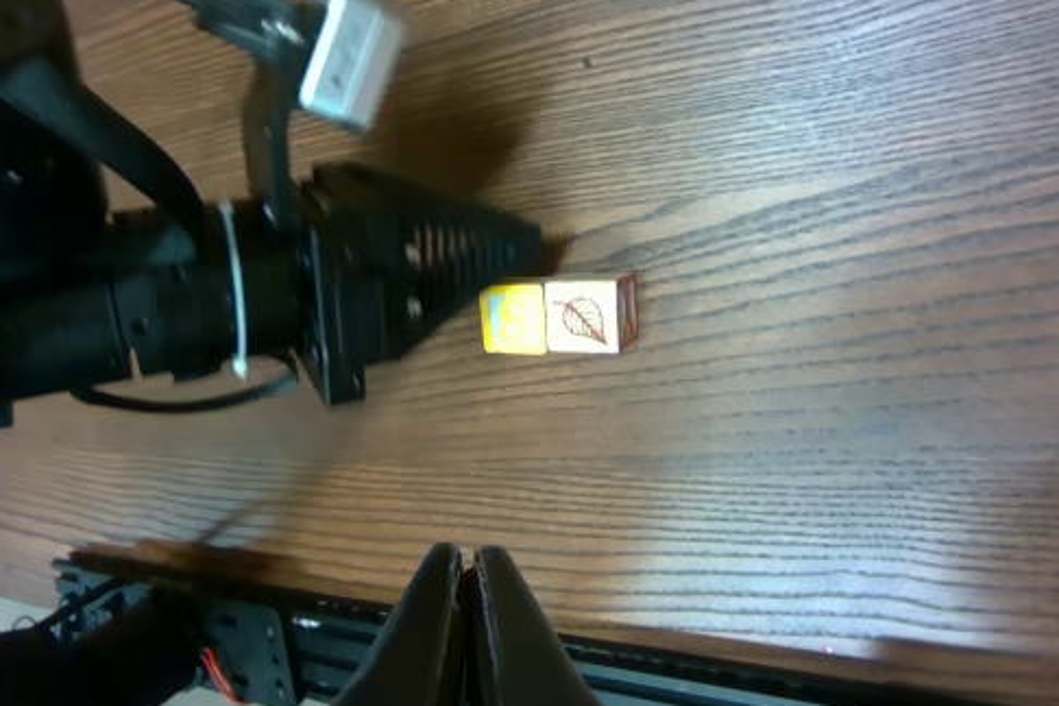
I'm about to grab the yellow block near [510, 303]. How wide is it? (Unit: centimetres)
2.7

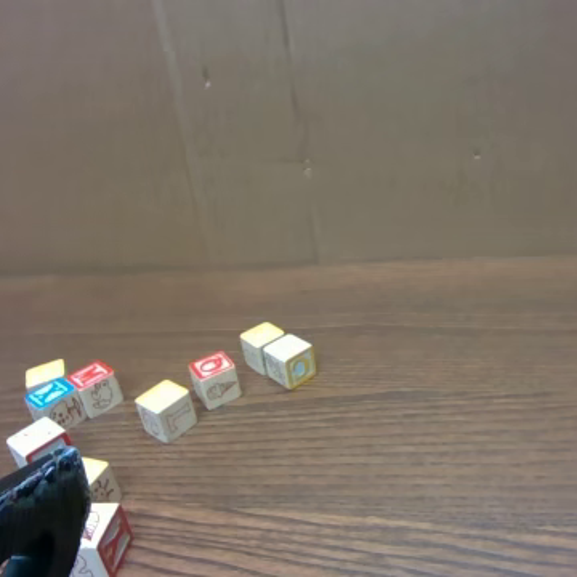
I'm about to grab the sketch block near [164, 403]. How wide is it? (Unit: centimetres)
3.9

